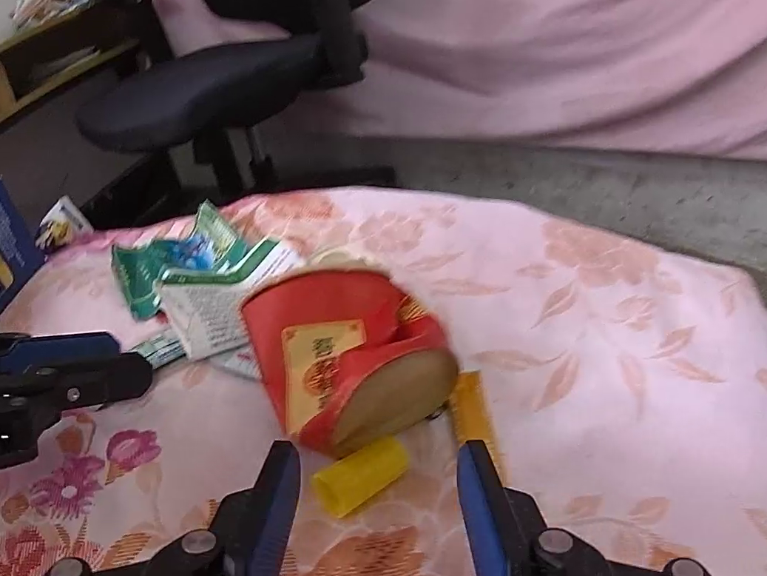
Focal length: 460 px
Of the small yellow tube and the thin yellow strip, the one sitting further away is the thin yellow strip.
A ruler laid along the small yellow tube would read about 3.2 centimeters.
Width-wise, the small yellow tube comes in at 1.6 centimeters.
